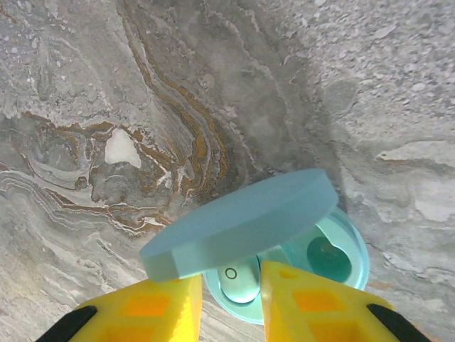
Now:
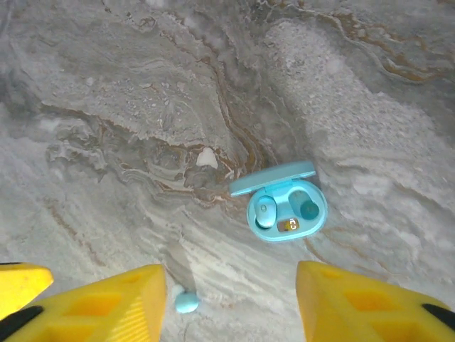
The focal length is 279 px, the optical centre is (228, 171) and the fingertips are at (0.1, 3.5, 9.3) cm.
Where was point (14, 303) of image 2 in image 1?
out of view
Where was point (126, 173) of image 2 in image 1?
[2, 177]
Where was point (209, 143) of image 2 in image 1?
[120, 121]
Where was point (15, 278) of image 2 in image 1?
out of view
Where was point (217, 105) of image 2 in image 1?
[124, 42]
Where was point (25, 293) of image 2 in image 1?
out of view
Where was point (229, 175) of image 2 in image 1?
[165, 181]
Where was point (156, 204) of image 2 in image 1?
[56, 228]
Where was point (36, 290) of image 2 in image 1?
out of view
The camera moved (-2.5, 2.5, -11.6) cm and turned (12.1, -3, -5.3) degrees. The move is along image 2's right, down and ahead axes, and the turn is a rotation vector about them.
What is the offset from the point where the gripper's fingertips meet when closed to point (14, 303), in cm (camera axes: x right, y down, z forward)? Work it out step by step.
In image 1: out of view, so can't triangulate
Estimated depth ~ 24.8 cm
Right of the camera ~ -19.3 cm
Down from the camera ~ 11.9 cm
From the fingertips = (right, down, depth) - fingertips = (-19.3, 11.9, 24.8) - (0.1, 3.5, 9.3) = (-19.4, 8.4, 15.5) cm
Would the fingertips close on that exact spot? no
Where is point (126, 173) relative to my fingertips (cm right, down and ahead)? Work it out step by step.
In image 1: (2, 177)
Lens distortion: small
Without the rotation = (2, 177) rotated by (-12.1, 3, 5.3) degrees = (19, 215)
Parallax in x = 19 - 126 = -107 px
Pixels from centre = 19 - 228 = -209 px
Depth = (focal length * move right - pixels from centre * move ahead) / parallax = (279 * (-2.5) - (-209) * (-11.6)) / (-107) = (-697.5 - 2424.4) / (-107) = -3121.9 / (-107) = 29.2 cm
Right of the camera = (x - centre x) * depth / focal length = (126 - 228) * 29.2 / 279 = -10.7 cm
Down from the camera = (y - centre y) * depth / focal length = (173 - 171) * 29.2 / 279 = 0.2 cm
From the fingertips = (right, down, depth) - fingertips = (-10.7, 0.2, 29.2) - (0.1, 3.5, 9.3) = (-10.8, -3.3, 19.9) cm
Would the fingertips close on that exact spot? no
